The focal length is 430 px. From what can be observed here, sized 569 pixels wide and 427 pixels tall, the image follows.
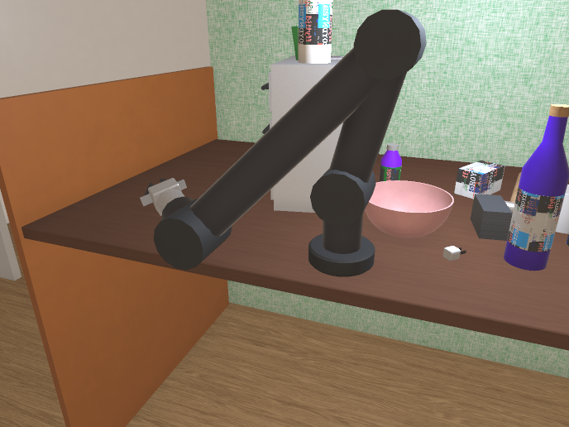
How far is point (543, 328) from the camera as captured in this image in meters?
0.66

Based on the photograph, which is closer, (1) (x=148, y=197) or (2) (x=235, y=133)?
(1) (x=148, y=197)

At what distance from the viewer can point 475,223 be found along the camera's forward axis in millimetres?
976

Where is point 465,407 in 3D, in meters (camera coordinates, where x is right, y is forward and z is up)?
(0.641, 1.530, -0.687)

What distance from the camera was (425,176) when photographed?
132.1 cm

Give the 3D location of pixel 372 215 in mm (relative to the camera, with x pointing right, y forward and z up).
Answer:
(186, 910, -4)

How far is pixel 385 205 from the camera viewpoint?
102.7cm

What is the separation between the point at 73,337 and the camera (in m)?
1.21

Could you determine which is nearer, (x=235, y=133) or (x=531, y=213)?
(x=531, y=213)

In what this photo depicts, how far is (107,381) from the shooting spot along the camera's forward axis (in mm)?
1361

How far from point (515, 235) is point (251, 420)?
3.624 ft

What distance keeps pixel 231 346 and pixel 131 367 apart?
18.76 inches

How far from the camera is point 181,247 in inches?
29.11

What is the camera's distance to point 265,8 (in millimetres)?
1541

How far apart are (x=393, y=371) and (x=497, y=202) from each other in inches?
38.68

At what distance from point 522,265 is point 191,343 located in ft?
4.55
